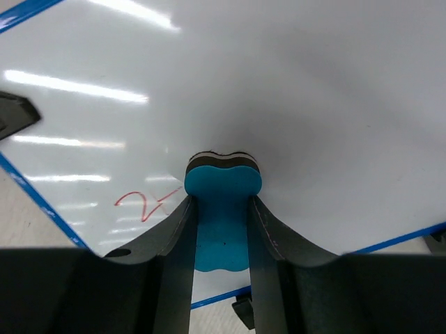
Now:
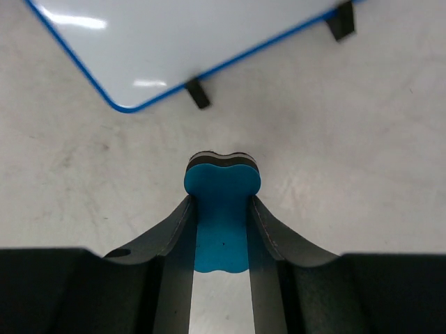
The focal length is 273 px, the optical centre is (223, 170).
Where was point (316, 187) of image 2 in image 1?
out of view
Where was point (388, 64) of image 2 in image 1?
out of view
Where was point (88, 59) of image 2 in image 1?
hidden
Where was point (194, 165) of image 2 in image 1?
moved
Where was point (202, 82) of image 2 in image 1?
hidden
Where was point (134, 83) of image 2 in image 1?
hidden
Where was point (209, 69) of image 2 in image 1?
hidden
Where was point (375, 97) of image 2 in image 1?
out of view
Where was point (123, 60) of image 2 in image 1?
hidden
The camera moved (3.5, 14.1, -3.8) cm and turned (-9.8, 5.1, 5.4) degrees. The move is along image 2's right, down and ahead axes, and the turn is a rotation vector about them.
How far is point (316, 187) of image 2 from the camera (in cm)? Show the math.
Same point in image 1: out of view, so can't triangulate
Estimated depth ~ 27.7 cm
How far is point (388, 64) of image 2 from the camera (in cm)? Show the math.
Same point in image 1: out of view, so can't triangulate
Estimated depth ~ 26.6 cm
